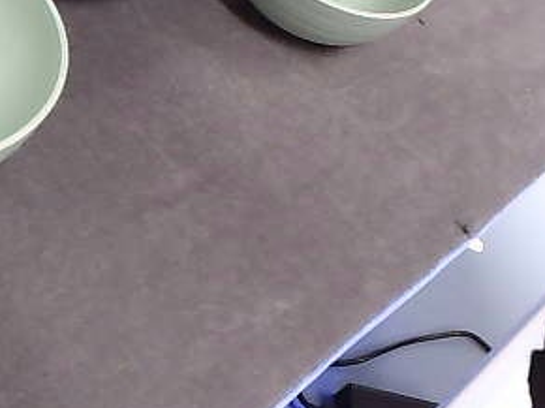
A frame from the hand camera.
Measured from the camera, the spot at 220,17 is 19.8 in away.
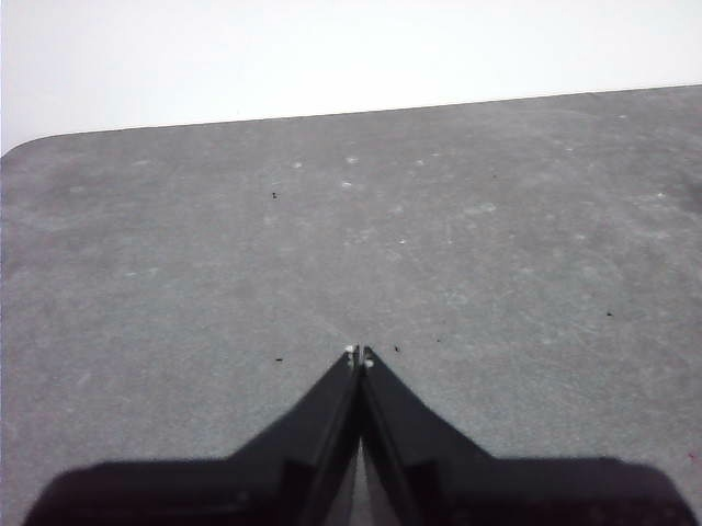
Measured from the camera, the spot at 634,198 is 19.0 in away.
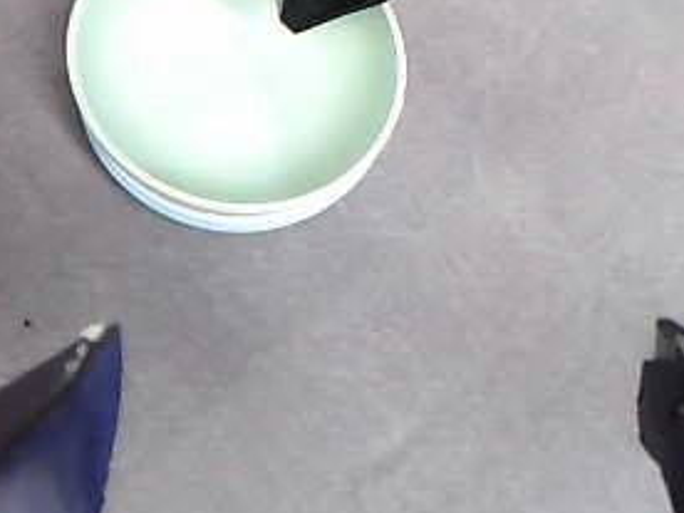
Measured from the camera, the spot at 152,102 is 20.7 in away.
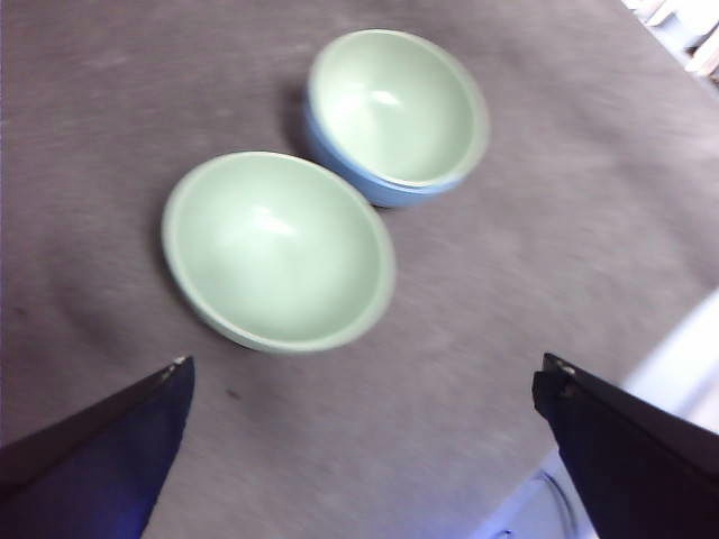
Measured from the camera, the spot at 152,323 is 12.4 in away.
